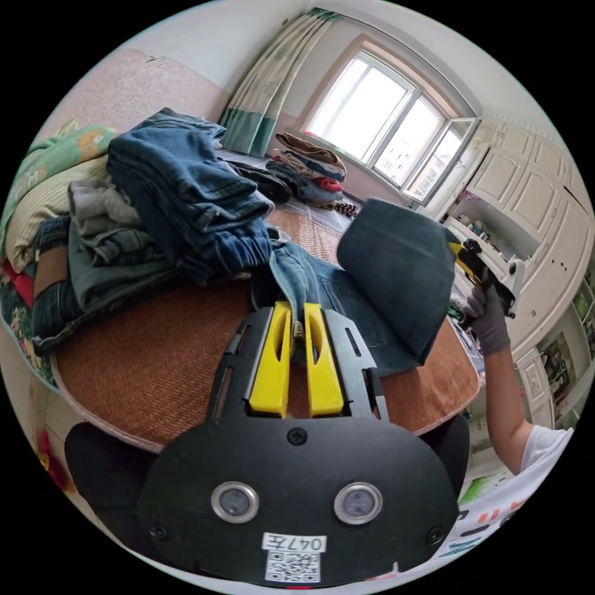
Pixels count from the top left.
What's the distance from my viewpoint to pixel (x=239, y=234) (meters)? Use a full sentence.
In camera coordinates, pixel (x=239, y=234) has a depth of 0.292 m.
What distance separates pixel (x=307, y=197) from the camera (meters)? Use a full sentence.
Seen from the camera, pixel (x=307, y=197) lies at a depth of 1.033 m.
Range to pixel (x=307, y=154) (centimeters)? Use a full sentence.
Relative to the camera, pixel (x=307, y=154) sits at a depth of 91.3 cm.
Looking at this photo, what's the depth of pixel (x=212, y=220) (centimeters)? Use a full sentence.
Looking through the camera, pixel (x=212, y=220) is about 23.0 cm away.
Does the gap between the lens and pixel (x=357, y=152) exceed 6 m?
nope
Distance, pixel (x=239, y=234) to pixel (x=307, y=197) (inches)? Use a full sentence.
The direct distance between pixel (x=239, y=234) and pixel (x=307, y=197) works out to 37.1 in.
